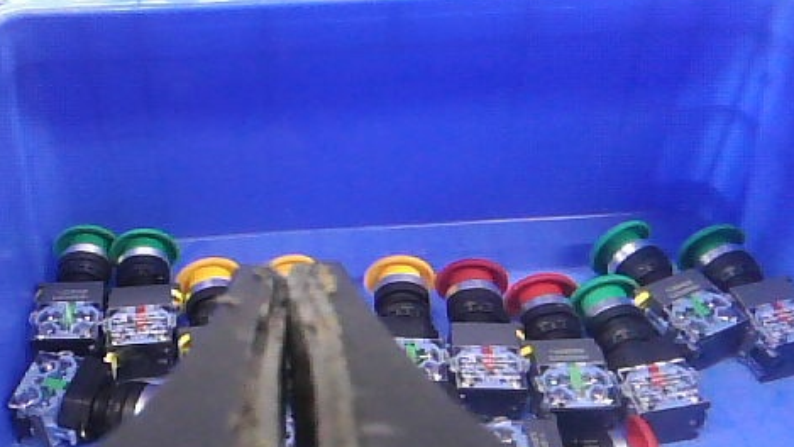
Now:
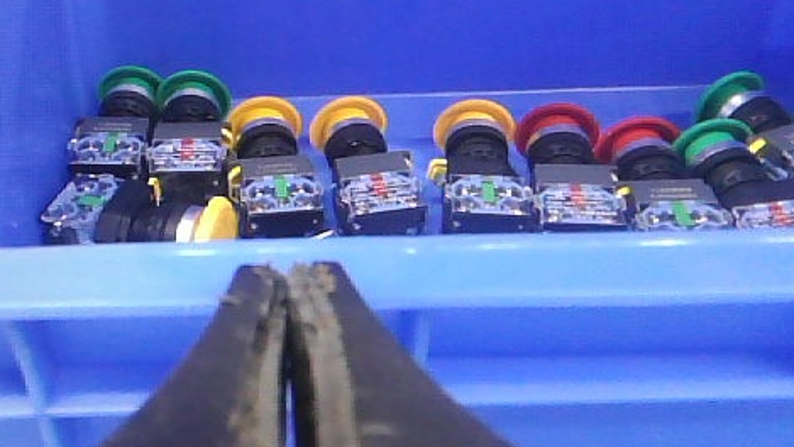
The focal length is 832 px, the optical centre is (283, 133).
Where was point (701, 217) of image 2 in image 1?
[591, 379]
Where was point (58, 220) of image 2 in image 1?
[24, 407]
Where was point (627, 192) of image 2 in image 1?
[529, 351]
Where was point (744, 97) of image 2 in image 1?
[634, 245]
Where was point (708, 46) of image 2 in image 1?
[606, 183]
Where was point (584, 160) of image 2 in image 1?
[495, 316]
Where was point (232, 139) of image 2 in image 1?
[182, 299]
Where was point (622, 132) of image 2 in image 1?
[528, 286]
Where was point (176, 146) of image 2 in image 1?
[130, 315]
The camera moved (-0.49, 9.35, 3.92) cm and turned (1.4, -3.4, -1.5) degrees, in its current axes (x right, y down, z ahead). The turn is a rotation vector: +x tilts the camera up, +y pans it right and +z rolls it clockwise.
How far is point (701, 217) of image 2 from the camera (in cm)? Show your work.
Same point in image 1: (591, 379)
Lens distortion: small
Without the rotation = (591, 379) rotated by (-1.4, 3.4, 1.5) degrees = (644, 416)
Shift in y = 416 − 217 = 199 px
Pixels from centre = 416 − 133 = 283 px
Depth = (focal length × move down − pixels from centre × move ahead) / shift = (832 × 9.35 − 283 × 3.92) / 199 = (7779.2 − 1109.36) / 199 = 6669.84 / 199 = 33.5 cm
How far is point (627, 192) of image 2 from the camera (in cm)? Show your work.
Same point in image 1: (529, 351)
Lens distortion: small
Without the rotation = (529, 351) rotated by (-1.4, 3.4, 1.5) degrees = (579, 385)
Shift in y = 385 − 192 = 193 px
Pixels from centre = 385 − 133 = 252 px
Depth = (focal length × move down − pixels from centre × move ahead) / shift = (832 × 9.35 − 252 × 3.92) / 193 = (7779.2 − 987.84) / 193 = 6791.36 / 193 = 35.2 cm
